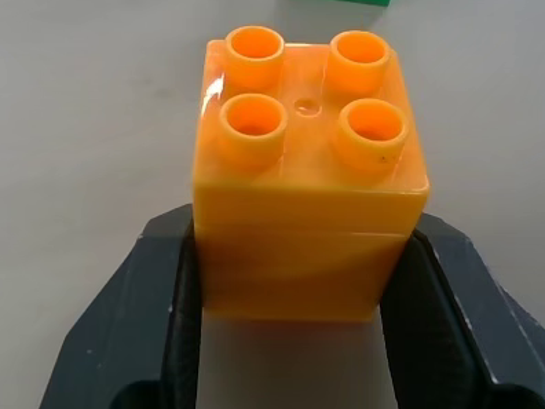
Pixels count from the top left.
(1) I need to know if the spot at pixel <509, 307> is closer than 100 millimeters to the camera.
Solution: Yes.
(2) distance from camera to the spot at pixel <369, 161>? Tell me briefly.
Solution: Around 74 millimeters.
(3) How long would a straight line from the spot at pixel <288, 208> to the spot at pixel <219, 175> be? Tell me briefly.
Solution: Roughly 11 millimeters.
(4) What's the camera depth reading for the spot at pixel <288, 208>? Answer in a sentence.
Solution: I'd say 78 millimeters.
